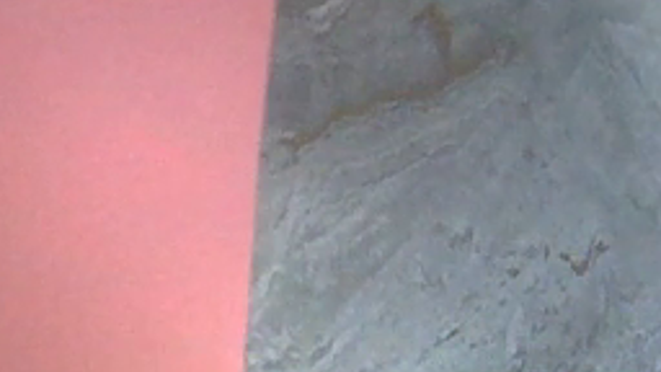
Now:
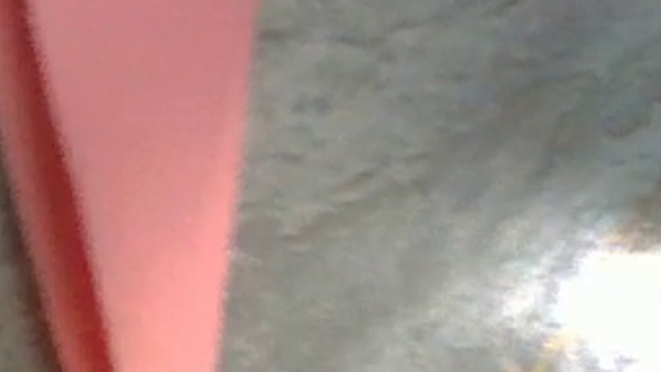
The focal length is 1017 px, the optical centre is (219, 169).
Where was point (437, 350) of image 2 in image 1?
out of view
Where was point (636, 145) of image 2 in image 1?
out of view
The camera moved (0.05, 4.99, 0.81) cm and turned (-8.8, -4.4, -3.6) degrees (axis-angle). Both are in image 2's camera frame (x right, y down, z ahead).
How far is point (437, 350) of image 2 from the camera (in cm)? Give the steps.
In image 1: out of view, so can't triangulate
Depth ≈ 13.1 cm
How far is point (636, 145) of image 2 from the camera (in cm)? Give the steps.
In image 1: out of view, so can't triangulate
Depth ≈ 15.4 cm
